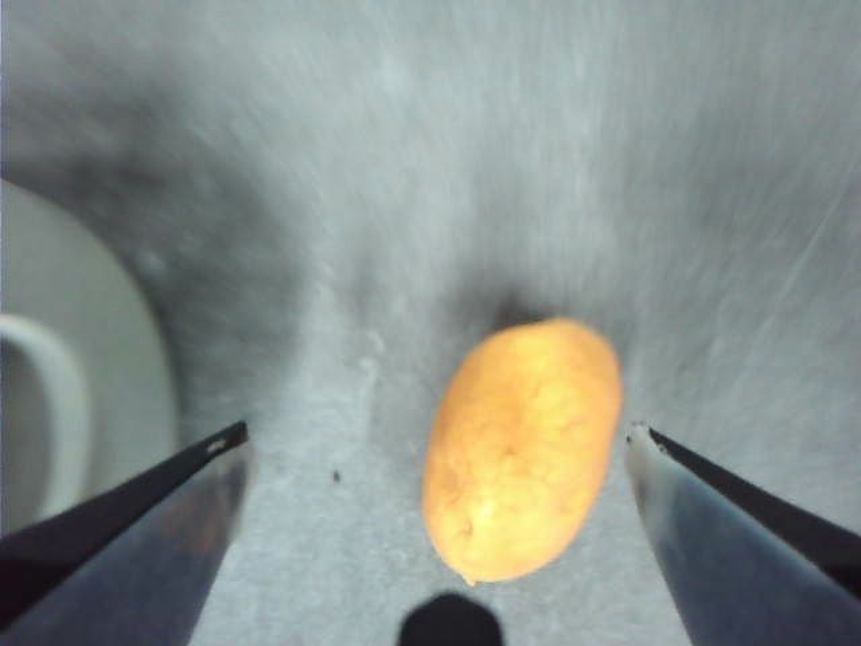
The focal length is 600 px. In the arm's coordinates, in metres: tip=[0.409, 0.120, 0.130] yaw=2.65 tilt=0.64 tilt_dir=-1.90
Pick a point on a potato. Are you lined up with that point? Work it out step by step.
Potato: at (523, 446)
Spot straight below the gripper: (460, 451)
Error right in the picture ≈ 0.020 m
Error up in the picture ≈ 0.001 m
Picture right, in the arm's axes = (cos(yaw), sin(yaw)) = (cos(2.65), sin(2.65)) = (-0.882, 0.472)
Picture up, in the arm's axes = (-sin(yaw), cos(yaw)) = (-0.472, -0.882)
Move = error right * picture right + error up * picture up = 0.020 * (-0.882, 0.472) + 0.001 * (-0.472, -0.882) = (-0.018, 0.009) m
Goal = tip + move = (0.409, 0.120) + (-0.018, 0.009) = (0.391, 0.129) m
Distance to move = sqrt((-0.018)^2 + 0.009^2) = 0.02012 m
Lined up (within 0.02 m)? 0.02012 >= 0.02, so no
